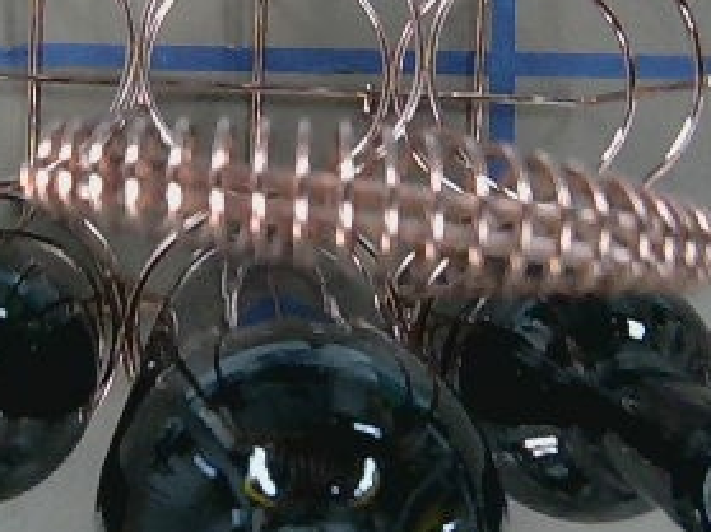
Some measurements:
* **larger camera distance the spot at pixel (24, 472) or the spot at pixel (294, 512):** spot at pixel (24, 472)
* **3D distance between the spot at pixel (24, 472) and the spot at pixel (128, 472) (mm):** 107
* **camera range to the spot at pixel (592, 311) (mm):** 308
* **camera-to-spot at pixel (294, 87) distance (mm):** 464
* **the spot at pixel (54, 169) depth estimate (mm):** 296
